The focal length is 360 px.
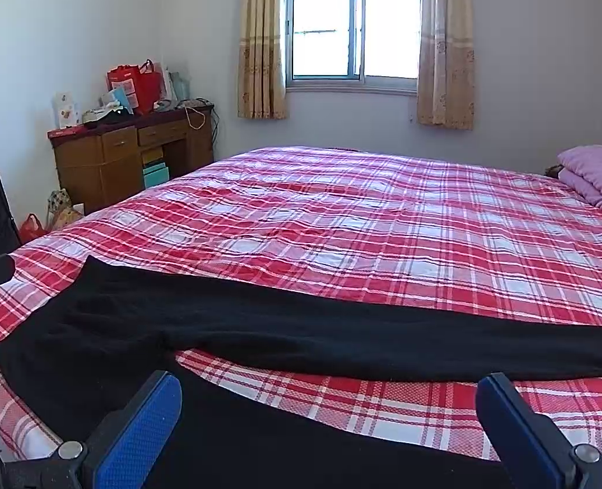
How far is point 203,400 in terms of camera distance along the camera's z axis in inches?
12.78

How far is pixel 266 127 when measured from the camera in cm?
262.4

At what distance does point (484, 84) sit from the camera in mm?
1916

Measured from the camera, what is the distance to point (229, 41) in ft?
8.059

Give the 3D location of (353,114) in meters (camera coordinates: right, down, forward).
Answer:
(0.355, -0.907, 2.359)

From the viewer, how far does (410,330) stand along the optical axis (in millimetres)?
421

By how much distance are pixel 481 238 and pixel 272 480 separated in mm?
628

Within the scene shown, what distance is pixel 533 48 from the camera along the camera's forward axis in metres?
1.690

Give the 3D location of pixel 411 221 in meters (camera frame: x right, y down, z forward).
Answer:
(0.244, -0.052, 0.768)

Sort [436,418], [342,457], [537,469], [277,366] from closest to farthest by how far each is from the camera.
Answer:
1. [537,469]
2. [342,457]
3. [436,418]
4. [277,366]

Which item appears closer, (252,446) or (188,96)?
(252,446)

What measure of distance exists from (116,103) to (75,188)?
0.625m

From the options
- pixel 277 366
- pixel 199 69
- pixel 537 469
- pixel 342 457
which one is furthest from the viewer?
pixel 199 69

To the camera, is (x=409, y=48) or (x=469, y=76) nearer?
(x=469, y=76)

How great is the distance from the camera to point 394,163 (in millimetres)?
1363

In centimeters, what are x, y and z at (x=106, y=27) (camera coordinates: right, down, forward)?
(-151.4, -167.8, 206.8)

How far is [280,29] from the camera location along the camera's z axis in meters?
2.217

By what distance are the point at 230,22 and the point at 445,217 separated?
2.499m

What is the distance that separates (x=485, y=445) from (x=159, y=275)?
502mm

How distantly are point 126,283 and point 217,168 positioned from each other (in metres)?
0.858

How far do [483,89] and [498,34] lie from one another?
416mm

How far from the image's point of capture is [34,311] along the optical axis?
0.435 metres

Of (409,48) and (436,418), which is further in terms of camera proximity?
(409,48)
